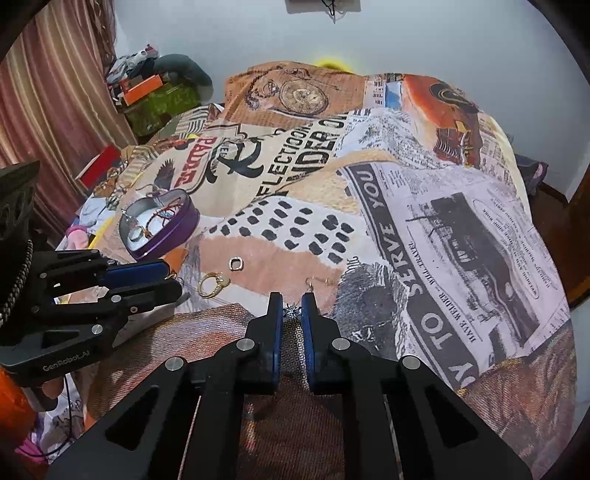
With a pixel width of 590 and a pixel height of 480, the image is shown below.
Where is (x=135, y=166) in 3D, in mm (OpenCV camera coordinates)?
(-619, -318, 741)

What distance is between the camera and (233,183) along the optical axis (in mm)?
275

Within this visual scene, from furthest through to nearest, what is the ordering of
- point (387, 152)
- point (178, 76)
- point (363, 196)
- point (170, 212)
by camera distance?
point (178, 76) > point (170, 212) > point (387, 152) > point (363, 196)

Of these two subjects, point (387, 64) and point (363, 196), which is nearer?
point (363, 196)

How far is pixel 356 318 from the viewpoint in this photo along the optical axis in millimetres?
126

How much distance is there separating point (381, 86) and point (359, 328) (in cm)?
72.5

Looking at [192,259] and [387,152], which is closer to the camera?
[192,259]

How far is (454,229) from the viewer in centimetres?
17.2

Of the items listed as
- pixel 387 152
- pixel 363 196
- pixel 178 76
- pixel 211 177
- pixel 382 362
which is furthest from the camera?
pixel 178 76

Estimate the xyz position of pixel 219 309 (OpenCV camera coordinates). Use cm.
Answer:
(-4.5, 4.3, 14.2)

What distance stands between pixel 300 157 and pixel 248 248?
0.167 meters

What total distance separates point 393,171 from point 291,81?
19.05 inches

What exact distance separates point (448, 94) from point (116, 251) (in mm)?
814

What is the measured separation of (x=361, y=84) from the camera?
556mm

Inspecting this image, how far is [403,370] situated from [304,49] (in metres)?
1.514

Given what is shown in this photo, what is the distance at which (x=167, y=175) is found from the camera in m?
0.317

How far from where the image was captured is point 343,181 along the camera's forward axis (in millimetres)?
192

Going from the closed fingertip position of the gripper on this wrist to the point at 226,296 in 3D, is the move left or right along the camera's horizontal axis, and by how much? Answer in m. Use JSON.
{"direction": "left", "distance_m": 0.042}

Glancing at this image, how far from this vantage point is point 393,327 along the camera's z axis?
12.3 cm

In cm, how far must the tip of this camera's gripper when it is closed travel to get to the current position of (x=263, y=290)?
2.5

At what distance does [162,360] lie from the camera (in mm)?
114

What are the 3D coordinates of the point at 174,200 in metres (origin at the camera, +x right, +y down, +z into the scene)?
(-0.140, -0.054, 0.255)

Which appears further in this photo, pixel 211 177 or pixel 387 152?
pixel 211 177

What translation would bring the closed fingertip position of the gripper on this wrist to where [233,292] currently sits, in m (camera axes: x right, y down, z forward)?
(-0.037, -0.004, 0.019)

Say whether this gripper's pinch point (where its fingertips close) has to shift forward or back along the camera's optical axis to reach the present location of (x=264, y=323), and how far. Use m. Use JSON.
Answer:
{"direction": "back", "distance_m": 0.037}

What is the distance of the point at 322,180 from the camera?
0.654ft

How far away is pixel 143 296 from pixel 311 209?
140 millimetres
